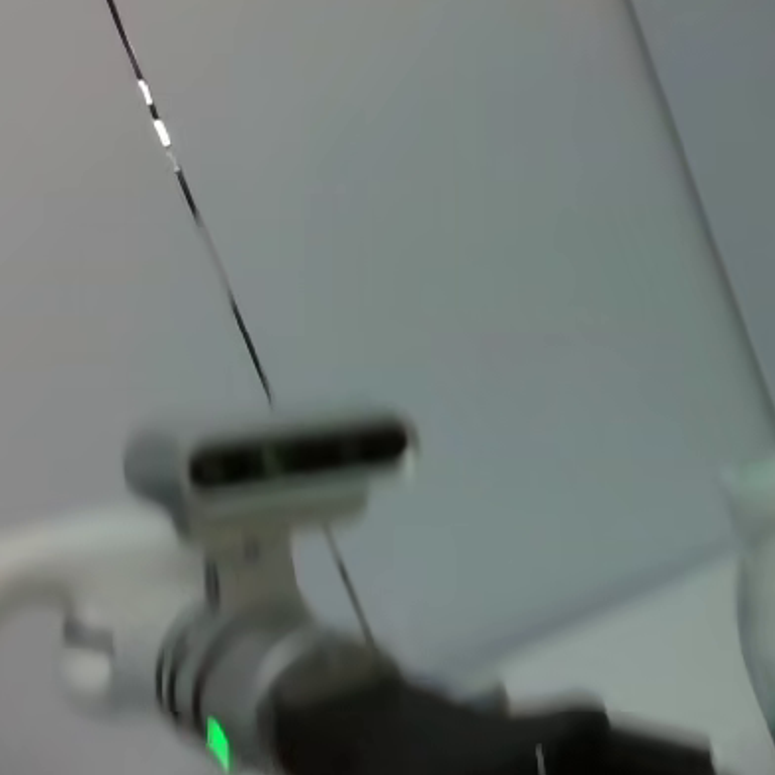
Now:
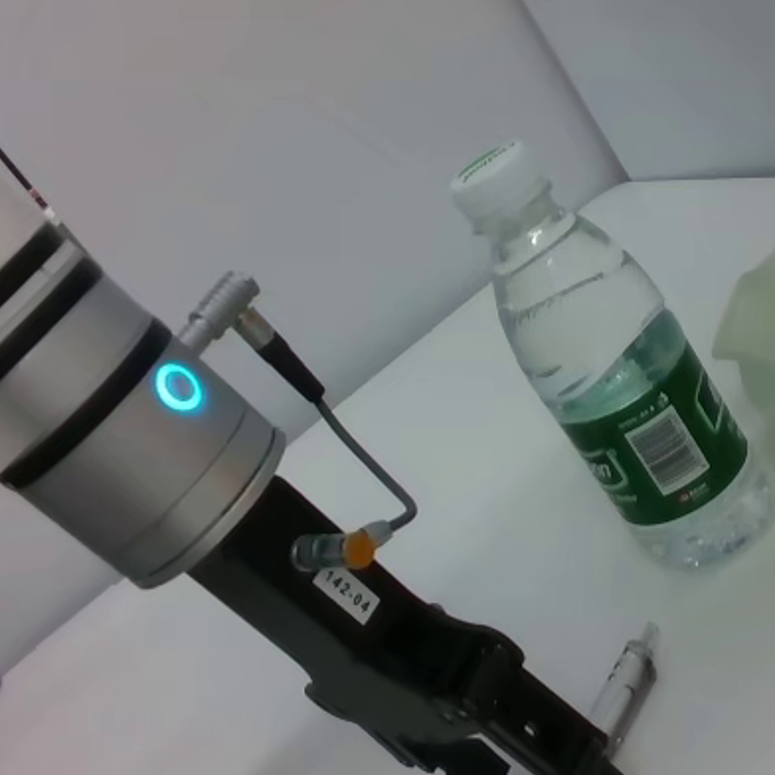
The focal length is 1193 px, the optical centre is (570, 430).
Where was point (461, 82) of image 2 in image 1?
[684, 400]
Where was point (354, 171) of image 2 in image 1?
[569, 457]
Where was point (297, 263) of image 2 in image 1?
[496, 529]
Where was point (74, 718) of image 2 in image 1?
out of view
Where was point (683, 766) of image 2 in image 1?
out of view
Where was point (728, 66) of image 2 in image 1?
out of view
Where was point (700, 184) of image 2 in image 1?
out of view
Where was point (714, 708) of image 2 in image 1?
out of view
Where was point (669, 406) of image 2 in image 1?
out of view
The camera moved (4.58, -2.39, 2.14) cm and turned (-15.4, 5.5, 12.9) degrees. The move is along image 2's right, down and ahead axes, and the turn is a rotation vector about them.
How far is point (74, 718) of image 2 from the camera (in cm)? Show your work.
Same point in image 1: out of view, so can't triangulate
Estimated depth ≈ 68.3 cm
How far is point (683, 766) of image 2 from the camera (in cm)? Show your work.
Same point in image 1: out of view, so can't triangulate
Estimated depth ≈ 39.3 cm
